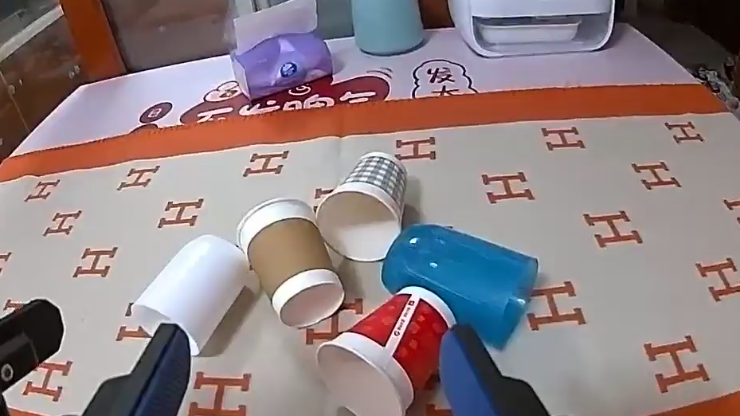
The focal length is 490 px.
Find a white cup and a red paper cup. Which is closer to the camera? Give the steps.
White cup: pixel (200, 283), depth ≈ 37.2 cm
Red paper cup: pixel (381, 362), depth ≈ 26.9 cm
Compare the depths: 26.9 < 37.2
Answer: red paper cup
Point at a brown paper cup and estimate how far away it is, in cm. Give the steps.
Position in the image: (279, 240)
Endpoints: (263, 203), (323, 318)
Size in the image = √((323 − 263)² + (318 − 203)²) = 130 px
Actual size ≈ 10.2 cm
Depth = focal length × actual size / size in the image = 490 × 10.2 / 130 = 38.4 cm
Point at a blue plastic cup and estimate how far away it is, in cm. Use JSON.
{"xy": [483, 280], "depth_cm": 31.6}
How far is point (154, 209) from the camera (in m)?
0.54
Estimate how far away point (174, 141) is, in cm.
65.9
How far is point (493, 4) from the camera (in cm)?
61.6
